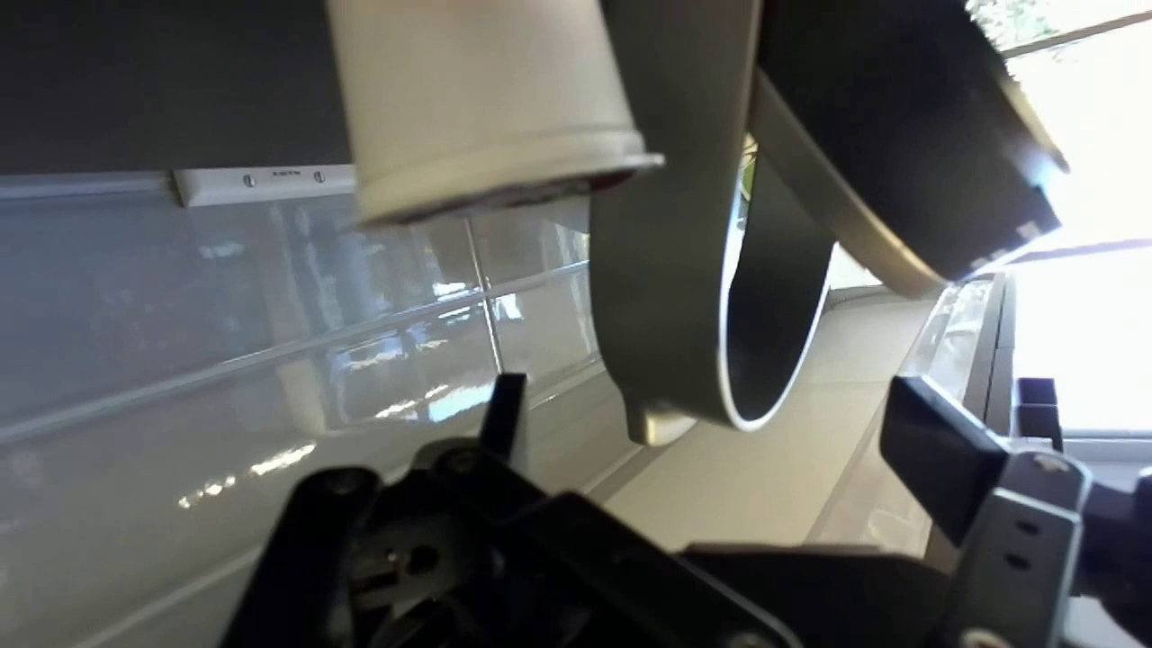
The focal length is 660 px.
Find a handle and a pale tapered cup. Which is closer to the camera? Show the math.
Handle: at (671, 305), depth ~ 14.4 cm
Pale tapered cup: at (494, 100), depth ~ 8.3 cm
Depths: 8.3 < 14.4
Closer: pale tapered cup
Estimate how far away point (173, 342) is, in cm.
34.0
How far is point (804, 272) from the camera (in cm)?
22.4
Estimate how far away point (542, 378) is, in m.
0.58
